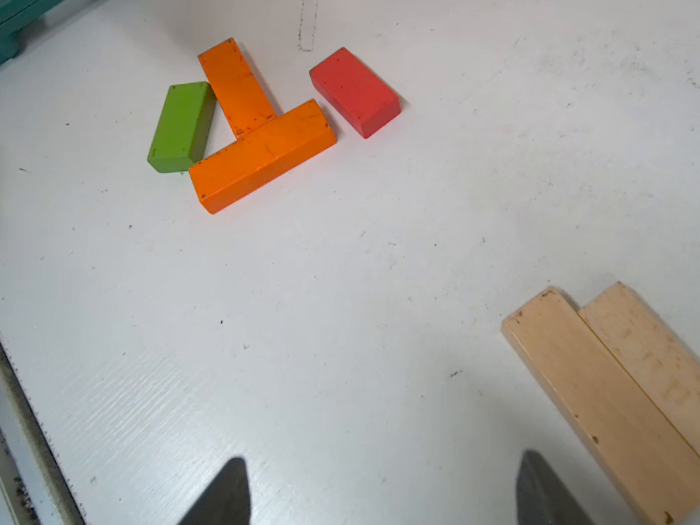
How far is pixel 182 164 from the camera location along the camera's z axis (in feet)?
0.97

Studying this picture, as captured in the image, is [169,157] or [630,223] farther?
[169,157]

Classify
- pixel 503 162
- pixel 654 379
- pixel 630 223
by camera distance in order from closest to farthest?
pixel 654 379 < pixel 630 223 < pixel 503 162

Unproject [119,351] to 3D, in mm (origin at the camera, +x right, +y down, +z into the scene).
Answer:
(-126, 45, 259)

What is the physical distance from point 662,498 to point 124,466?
234mm

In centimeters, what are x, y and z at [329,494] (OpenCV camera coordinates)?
(-0.8, 9.4, 20.9)

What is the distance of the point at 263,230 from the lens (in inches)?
10.66

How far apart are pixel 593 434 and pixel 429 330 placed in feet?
0.26

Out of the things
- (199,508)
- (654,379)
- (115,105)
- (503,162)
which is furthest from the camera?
(115,105)

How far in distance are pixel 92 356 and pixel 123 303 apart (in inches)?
1.17

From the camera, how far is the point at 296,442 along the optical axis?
220mm

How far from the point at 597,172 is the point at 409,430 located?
0.532 feet

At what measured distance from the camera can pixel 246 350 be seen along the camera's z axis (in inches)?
9.57

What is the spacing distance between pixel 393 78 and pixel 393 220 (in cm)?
10.3

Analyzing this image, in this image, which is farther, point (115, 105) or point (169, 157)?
point (115, 105)

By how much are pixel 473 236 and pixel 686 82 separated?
15.6 cm

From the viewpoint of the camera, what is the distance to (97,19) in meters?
0.40

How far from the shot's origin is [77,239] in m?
0.30

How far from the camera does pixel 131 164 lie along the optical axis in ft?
1.04

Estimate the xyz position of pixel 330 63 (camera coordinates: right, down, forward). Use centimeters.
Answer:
(-1.3, -12.4, 29.5)

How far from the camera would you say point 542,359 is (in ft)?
0.65

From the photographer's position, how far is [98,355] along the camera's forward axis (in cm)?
26.1
